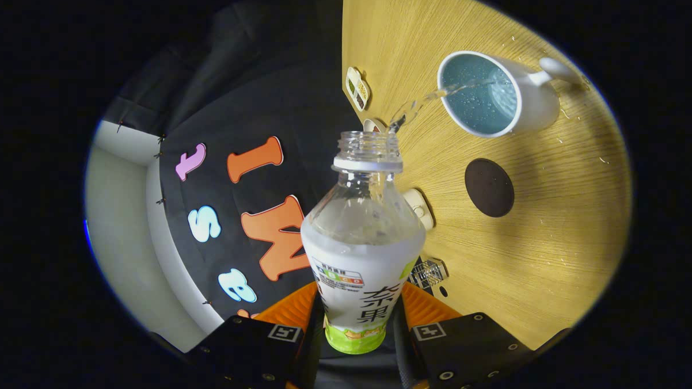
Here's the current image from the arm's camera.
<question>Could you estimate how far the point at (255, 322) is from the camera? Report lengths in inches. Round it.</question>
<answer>3 in</answer>
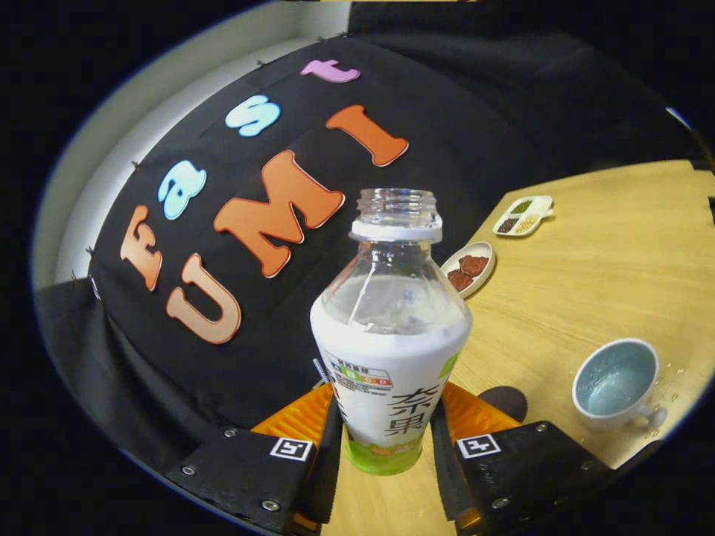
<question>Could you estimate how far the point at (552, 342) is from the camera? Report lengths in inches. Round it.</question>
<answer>10 in</answer>
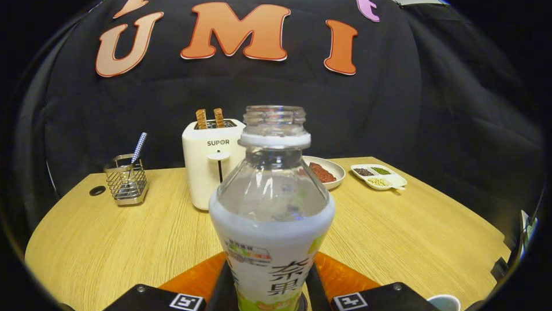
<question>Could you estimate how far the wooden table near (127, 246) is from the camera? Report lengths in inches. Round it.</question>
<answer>7 in</answer>
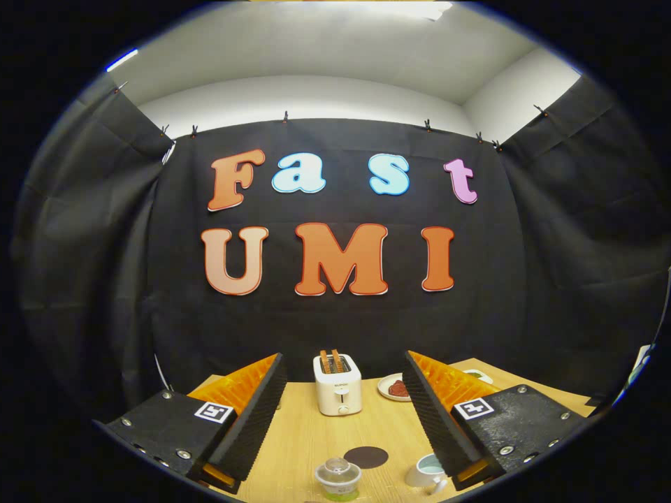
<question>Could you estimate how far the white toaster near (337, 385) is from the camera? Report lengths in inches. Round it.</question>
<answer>18 in</answer>
